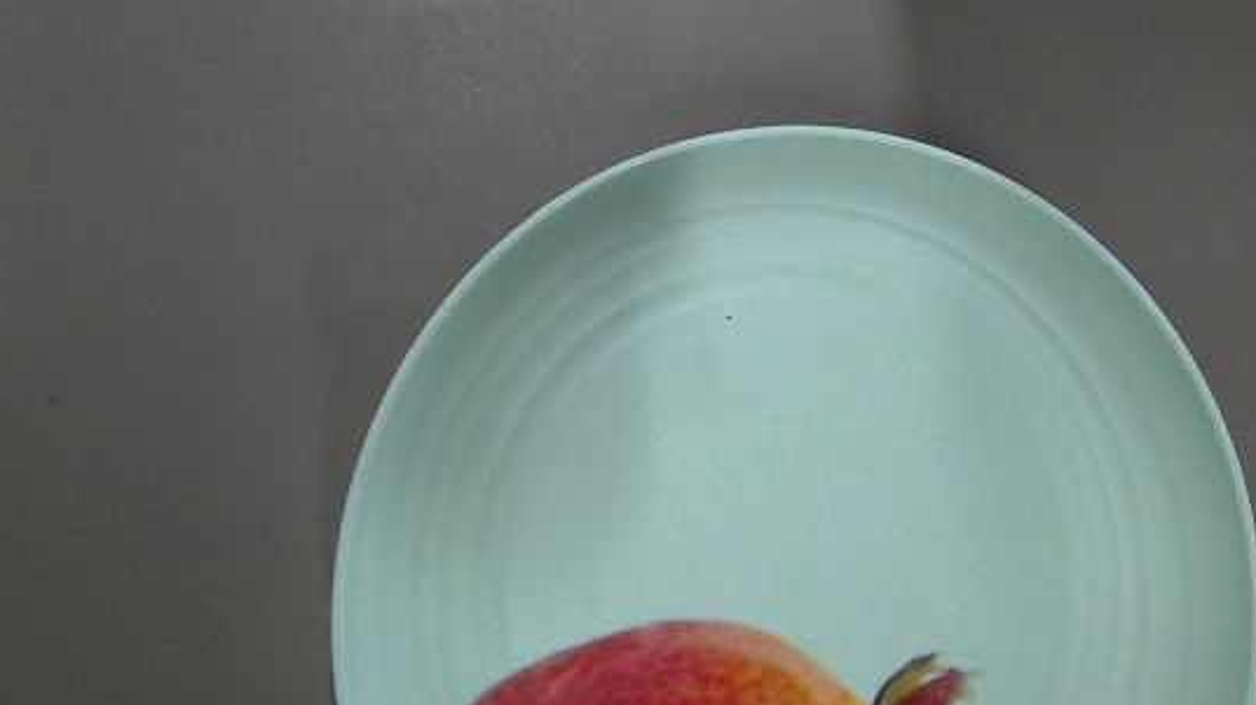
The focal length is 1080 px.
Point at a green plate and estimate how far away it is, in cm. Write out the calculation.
Position in the image: (809, 382)
Edge pixels: (359, 465), (1240, 478)
Size in pixels = √((1240 - 359)² + (478 - 465)²) = 881 px
True size ≈ 22.6 cm
Distance = focal length · true size / size in pixels = 1080 · 22.6 / 881 = 27.7 cm
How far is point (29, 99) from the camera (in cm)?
27.7
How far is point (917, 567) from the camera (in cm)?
28.9
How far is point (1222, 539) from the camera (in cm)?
28.2
